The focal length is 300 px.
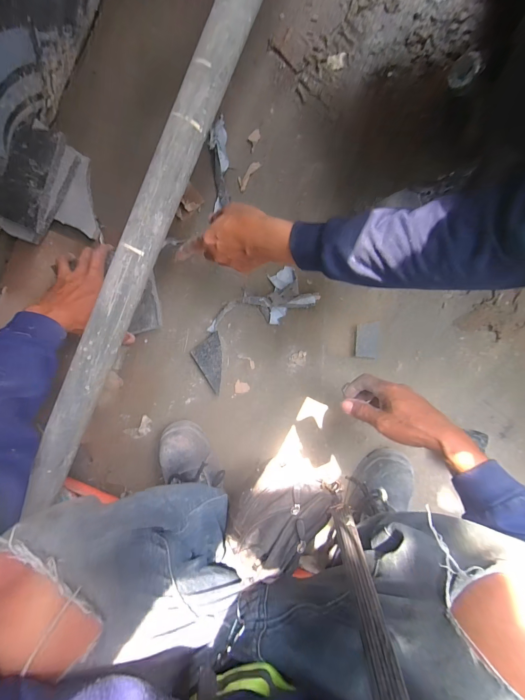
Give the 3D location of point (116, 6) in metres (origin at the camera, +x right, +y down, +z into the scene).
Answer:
(-0.279, -0.655, 0.575)

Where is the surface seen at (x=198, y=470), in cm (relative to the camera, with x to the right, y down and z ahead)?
(-12.0, 22.8, 56.8)

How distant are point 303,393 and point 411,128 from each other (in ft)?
1.810

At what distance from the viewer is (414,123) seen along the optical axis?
57.4 centimetres

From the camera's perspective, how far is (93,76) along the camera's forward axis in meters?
0.587

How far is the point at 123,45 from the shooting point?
1.949 ft

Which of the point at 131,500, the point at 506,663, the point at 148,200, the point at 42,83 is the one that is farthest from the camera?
the point at 42,83

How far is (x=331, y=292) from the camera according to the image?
0.600 m

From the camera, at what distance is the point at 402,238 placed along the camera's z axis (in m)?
0.291

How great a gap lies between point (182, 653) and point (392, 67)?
91.0 centimetres

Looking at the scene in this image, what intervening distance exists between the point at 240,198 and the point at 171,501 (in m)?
0.538

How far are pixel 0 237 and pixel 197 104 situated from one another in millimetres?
491

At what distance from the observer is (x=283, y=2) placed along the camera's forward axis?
56.2 centimetres

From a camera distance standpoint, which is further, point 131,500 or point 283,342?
point 283,342

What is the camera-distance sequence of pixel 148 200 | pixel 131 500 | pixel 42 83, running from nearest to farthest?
pixel 131 500, pixel 148 200, pixel 42 83

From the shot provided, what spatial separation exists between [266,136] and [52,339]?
20.56 inches

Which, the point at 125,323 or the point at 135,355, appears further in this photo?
the point at 135,355

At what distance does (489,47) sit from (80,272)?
0.834 m

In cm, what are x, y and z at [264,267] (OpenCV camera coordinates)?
(0.4, -16.5, 60.2)

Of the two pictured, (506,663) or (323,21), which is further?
(323,21)

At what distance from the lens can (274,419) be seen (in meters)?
0.624

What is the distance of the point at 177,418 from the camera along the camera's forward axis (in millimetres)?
627

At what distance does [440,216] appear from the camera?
28.3 centimetres
